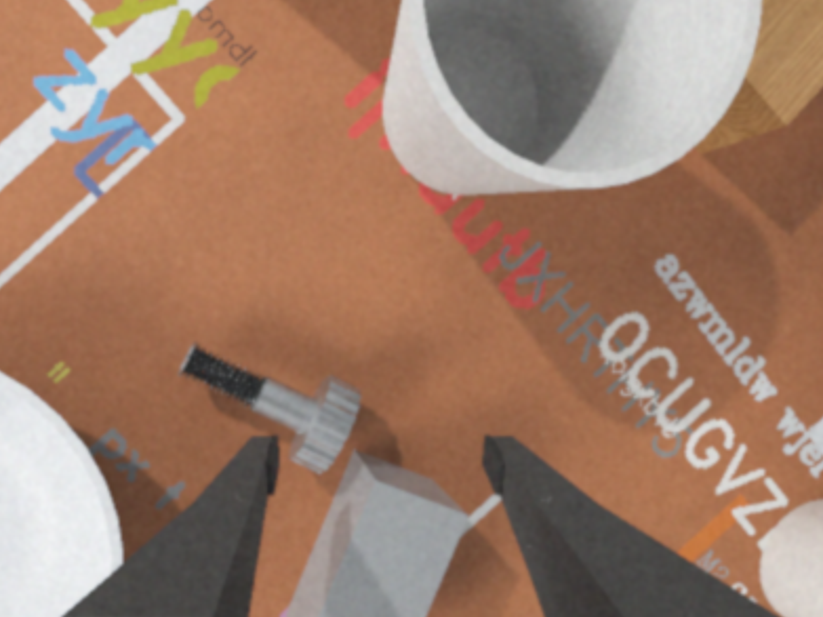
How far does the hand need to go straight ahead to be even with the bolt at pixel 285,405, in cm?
About 2.9 centimetres
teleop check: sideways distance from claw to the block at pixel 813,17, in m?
Right by 0.121 metres
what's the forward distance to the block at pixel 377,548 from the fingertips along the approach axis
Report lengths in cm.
About 0.6 centimetres
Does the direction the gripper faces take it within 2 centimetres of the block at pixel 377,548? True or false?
False
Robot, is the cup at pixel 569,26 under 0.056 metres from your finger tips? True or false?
False
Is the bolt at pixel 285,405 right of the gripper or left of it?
Left
